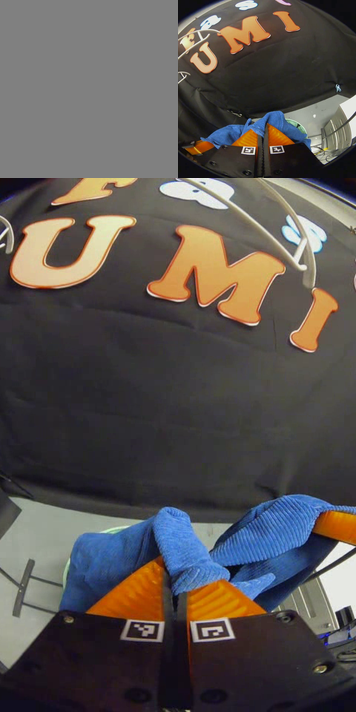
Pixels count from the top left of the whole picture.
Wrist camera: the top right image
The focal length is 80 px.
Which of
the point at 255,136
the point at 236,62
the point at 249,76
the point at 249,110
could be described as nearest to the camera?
the point at 255,136

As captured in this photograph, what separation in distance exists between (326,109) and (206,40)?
1656 mm

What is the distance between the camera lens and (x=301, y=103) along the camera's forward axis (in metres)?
1.047

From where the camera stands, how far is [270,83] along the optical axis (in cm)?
78.2

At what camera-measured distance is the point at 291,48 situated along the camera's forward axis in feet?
1.911

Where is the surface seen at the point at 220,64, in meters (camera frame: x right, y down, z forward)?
(-0.398, -0.244, 0.564)

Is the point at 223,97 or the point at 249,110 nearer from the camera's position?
the point at 223,97

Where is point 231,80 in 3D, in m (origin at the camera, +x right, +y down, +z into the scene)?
(-0.332, -0.088, 0.698)

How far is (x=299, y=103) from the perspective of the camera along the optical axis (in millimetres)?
1043

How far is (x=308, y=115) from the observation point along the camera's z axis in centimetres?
98.2

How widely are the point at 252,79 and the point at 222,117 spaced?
64.8 centimetres

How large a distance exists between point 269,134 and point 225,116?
95.9 centimetres

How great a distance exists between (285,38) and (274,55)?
21.2 cm

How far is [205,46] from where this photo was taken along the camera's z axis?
422 mm

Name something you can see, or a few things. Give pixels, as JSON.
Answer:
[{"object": "green hamper", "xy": [300, 126]}]

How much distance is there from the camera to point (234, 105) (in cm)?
93.3

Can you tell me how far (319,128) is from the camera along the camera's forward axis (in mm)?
740

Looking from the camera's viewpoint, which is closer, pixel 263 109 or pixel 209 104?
pixel 209 104
